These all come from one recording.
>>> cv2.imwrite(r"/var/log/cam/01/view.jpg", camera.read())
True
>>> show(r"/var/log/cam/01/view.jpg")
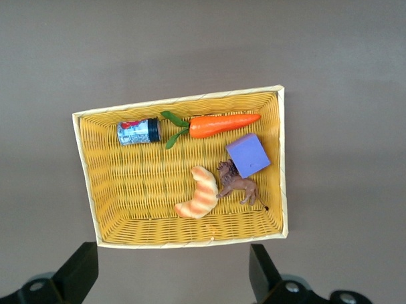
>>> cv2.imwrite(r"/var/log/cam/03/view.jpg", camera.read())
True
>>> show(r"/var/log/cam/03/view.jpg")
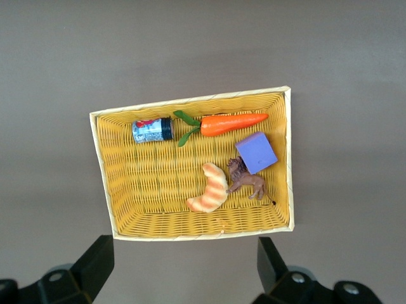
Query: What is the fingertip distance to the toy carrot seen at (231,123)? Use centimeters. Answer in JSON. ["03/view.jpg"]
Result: {"value_cm": 36.4}
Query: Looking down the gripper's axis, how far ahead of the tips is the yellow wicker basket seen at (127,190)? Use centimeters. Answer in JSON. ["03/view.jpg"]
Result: {"value_cm": 40.1}
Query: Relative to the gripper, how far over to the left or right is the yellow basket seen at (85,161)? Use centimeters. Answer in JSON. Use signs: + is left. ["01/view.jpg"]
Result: {"left_cm": 19.7}
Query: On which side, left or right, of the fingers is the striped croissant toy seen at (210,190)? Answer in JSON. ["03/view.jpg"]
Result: {"value": "right"}
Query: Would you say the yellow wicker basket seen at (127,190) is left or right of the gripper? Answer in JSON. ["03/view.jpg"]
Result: {"value": "left"}
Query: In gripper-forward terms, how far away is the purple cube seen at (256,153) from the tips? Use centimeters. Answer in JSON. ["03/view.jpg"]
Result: {"value_cm": 32.5}
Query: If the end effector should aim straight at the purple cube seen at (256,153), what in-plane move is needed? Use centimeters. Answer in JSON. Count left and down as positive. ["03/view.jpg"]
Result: {"left_cm": -11.6, "down_cm": -2.2}
